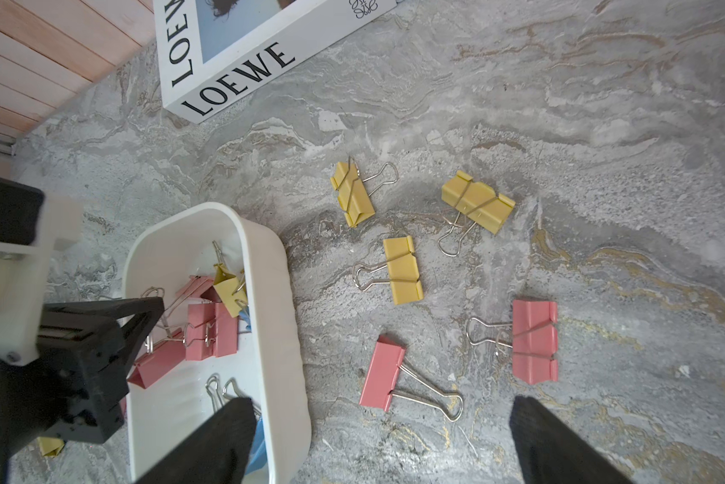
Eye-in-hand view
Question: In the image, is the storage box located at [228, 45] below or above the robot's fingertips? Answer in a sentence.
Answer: In the image, the storage box located at [228, 45] is above the robot's fingertips.

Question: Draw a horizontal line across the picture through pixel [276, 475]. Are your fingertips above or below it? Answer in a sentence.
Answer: The fingertips appear above pixel [276, 475] in the picture.

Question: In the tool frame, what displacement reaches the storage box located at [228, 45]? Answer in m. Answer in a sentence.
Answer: Move the gripper 0.163 m left, 0.134 m up and 0.284 m forward.

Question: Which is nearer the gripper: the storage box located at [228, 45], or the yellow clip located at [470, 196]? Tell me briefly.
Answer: The yellow clip.

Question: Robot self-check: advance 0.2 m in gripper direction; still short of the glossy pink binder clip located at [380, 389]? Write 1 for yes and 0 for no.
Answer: 0

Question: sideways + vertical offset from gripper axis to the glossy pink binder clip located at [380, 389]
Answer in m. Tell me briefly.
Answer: Go 0.005 m left and 0.113 m down.

